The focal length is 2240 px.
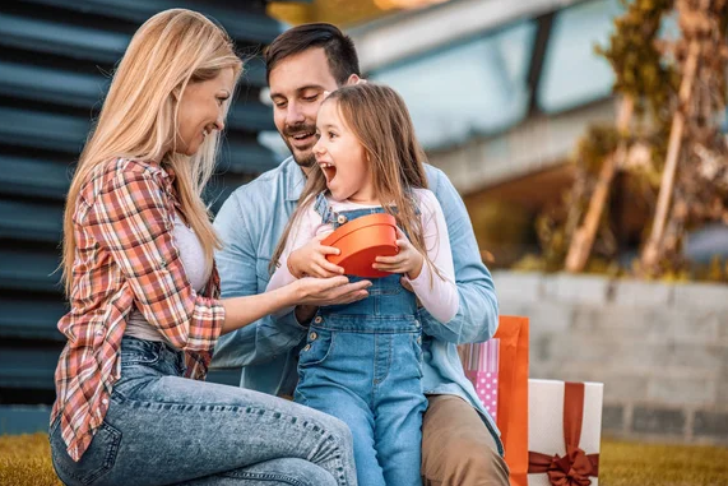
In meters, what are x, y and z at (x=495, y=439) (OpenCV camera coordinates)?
(0.36, 0.54, 6.17)

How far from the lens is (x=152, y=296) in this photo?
5.05 meters

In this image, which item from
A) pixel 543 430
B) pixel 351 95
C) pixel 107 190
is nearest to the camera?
pixel 107 190

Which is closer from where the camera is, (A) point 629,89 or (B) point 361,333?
(B) point 361,333

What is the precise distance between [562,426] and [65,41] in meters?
3.18

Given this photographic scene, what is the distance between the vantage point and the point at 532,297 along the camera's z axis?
14803 millimetres

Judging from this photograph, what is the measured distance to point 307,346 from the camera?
6032 mm

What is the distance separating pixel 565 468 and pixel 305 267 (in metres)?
2.02

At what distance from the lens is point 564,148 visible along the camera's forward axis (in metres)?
27.6

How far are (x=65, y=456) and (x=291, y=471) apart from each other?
1.66 ft

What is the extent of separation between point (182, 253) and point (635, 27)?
35.1 ft

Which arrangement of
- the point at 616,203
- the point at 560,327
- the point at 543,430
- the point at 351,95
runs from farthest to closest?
the point at 616,203, the point at 560,327, the point at 543,430, the point at 351,95

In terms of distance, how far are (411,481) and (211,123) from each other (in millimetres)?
1050

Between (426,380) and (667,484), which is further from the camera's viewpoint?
(667,484)

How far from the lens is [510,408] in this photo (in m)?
6.99

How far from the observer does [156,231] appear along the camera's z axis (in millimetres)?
5099

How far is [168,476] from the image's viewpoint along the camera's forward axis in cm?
504

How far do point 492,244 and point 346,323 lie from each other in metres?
28.3

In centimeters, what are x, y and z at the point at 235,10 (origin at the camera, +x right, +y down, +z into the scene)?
(-59, -105, 1020)

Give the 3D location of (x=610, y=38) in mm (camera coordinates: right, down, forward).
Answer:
(1733, -1437, 15802)

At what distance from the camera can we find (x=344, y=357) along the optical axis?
5885 millimetres

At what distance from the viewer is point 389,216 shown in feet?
17.7

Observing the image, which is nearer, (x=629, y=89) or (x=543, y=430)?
(x=543, y=430)
